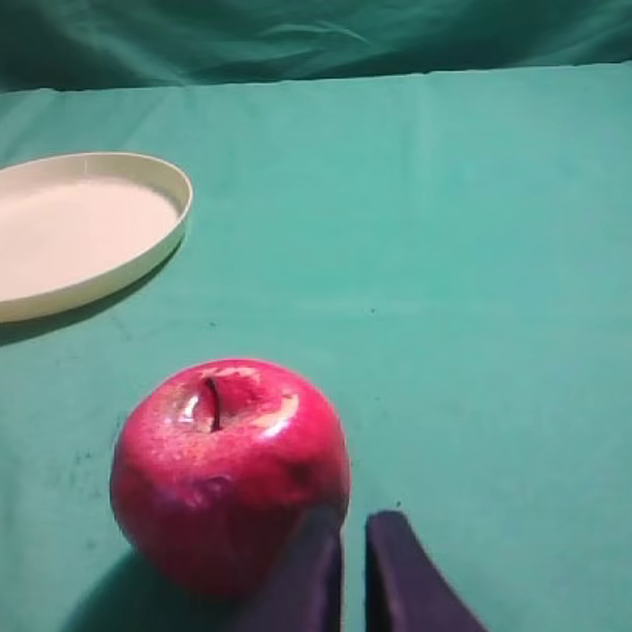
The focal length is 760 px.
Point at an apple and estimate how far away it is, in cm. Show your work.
Pixel: (234, 447)
Edges: (135, 545), (322, 395)
Span in the image = sqrt((322 - 135)^2 + (545 - 395)^2) = 240 px
Actual span ≈ 7.4 cm
Distance from the camera = focal length * actual span / span in the image = 760 * 7.4 / 240 = 23.4 cm
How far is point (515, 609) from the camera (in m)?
0.249
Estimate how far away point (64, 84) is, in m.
0.721
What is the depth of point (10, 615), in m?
0.266
